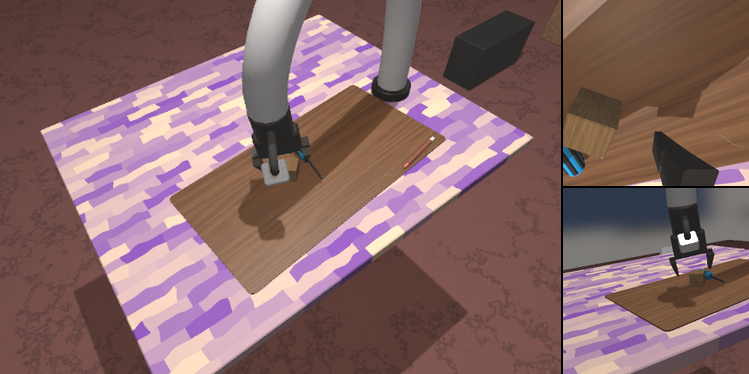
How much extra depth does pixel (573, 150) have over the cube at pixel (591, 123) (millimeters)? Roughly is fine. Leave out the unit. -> 46
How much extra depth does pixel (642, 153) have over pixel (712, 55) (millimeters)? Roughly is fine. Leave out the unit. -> 49
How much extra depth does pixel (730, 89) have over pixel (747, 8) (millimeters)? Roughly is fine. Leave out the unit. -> 28
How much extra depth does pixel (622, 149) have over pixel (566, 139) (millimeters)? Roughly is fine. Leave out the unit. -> 59
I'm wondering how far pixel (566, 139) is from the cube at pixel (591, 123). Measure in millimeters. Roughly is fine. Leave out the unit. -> 27
